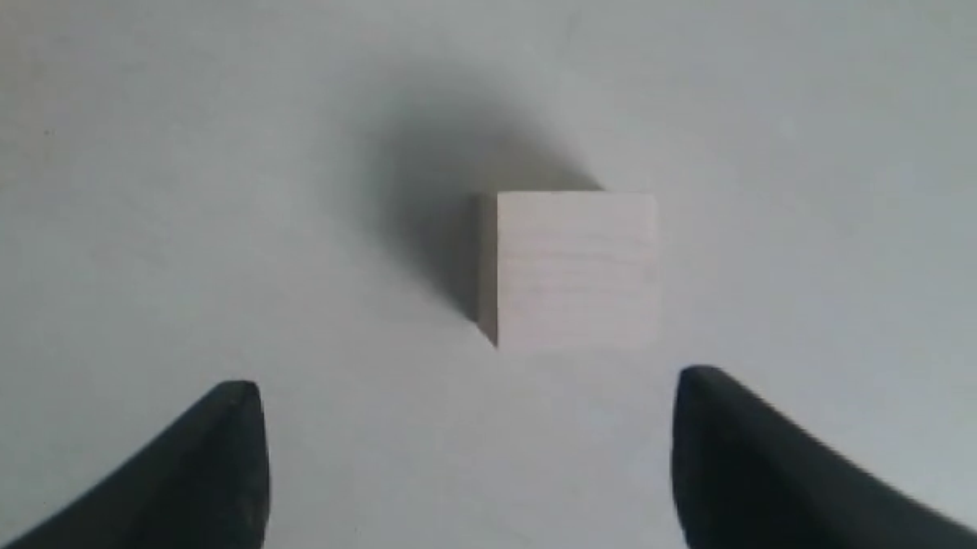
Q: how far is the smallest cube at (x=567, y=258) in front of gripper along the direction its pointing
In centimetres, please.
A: Approx. 7.3 centimetres
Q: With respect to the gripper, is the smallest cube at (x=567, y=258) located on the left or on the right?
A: Right
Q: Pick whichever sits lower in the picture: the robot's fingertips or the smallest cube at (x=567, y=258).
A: The robot's fingertips
